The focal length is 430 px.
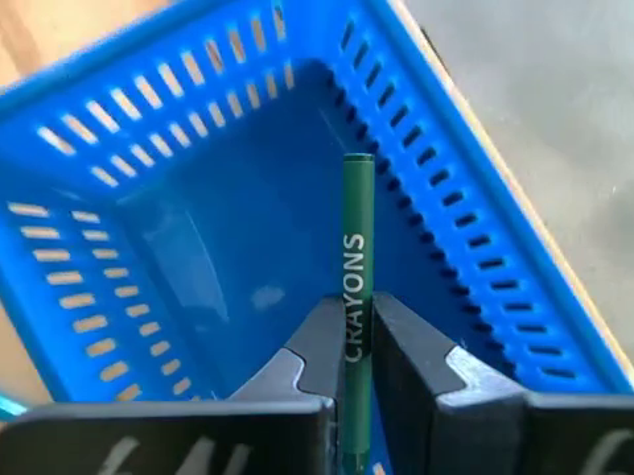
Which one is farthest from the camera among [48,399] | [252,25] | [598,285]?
[598,285]

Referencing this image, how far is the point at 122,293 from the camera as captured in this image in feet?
0.430

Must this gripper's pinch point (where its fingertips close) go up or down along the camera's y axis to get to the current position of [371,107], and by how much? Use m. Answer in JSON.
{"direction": "up", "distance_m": 0.058}

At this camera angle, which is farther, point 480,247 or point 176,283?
point 176,283

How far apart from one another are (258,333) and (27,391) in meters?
0.080

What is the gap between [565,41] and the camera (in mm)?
1018

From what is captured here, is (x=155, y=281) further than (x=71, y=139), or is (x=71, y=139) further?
(x=155, y=281)

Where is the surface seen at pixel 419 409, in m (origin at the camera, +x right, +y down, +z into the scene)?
(0.015, 0.026, 0.065)

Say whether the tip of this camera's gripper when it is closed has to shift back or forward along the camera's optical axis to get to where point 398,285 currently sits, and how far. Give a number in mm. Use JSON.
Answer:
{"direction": "forward", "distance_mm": 39}

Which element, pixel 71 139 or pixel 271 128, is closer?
pixel 71 139

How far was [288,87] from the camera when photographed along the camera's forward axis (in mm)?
148

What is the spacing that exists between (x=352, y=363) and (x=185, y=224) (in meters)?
0.081

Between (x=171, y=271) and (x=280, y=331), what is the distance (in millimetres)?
43

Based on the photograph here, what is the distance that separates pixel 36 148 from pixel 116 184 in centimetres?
3.4

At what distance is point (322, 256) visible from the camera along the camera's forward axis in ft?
0.493

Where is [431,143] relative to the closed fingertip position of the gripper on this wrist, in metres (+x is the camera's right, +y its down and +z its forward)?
(0.018, -0.043, 0.001)

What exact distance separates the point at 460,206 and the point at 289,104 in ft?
0.233

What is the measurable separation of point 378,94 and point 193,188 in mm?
71

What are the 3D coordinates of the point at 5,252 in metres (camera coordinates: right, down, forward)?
(-0.070, 0.003, 0.096)

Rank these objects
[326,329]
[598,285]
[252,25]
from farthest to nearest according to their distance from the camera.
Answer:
[598,285]
[252,25]
[326,329]

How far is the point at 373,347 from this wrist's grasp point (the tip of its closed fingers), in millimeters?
15

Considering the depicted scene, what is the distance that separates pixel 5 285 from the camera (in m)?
0.094

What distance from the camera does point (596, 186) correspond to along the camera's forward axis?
38.99 inches

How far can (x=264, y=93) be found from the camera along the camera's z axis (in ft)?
0.471

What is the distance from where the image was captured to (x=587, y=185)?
98.9 cm

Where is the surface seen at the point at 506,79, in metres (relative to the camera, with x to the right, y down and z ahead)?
(0.447, -0.372, 1.002)

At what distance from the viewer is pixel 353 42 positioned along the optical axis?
11.8 cm
